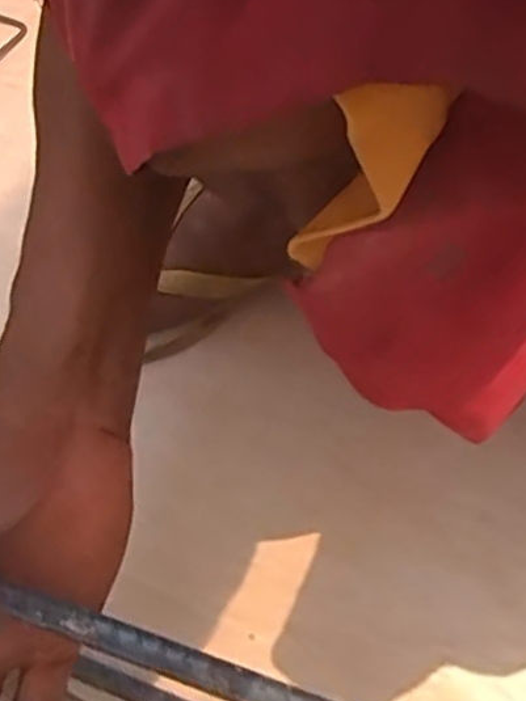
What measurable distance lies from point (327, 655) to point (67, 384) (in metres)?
0.214

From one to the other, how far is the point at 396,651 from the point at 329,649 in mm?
32

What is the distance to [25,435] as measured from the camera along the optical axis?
0.260 meters

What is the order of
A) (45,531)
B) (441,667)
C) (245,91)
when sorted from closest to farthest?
(245,91) < (45,531) < (441,667)

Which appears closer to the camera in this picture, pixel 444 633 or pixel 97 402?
pixel 97 402

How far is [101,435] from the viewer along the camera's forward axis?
275 mm

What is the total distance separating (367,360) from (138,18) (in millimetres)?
144

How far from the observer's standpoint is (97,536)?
10.66 inches

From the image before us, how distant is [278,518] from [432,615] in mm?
86

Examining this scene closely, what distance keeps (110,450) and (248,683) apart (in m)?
0.083

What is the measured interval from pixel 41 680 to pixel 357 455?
23.9 centimetres

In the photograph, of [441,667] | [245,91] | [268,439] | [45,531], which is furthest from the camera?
[268,439]

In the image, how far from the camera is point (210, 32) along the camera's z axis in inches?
4.71

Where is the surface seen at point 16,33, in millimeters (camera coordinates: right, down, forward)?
(-242, -310, 713)

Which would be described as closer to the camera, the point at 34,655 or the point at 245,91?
the point at 245,91

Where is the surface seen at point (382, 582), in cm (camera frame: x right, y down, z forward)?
(5.8, 11.4, 43.3)

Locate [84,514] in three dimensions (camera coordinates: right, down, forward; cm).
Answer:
(-6.0, 5.3, 26.8)

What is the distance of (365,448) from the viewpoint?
474 mm

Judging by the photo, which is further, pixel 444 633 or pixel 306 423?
pixel 306 423

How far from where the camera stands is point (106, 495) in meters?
0.273

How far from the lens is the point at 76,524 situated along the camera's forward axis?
0.876ft

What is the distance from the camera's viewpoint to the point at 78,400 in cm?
27.1

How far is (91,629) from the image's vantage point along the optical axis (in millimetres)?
247
